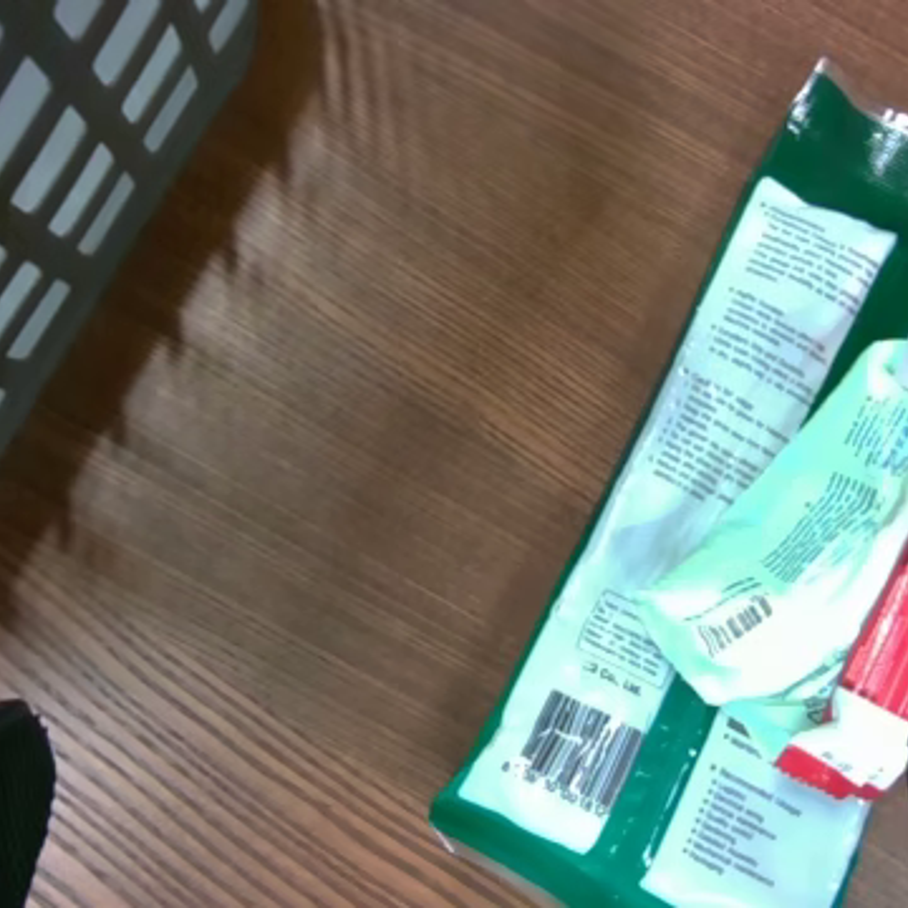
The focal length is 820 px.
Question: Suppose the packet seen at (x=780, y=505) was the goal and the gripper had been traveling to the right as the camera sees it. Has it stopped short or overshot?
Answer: Stopped short

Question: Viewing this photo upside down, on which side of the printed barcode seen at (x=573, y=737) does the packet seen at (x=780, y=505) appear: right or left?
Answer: Left

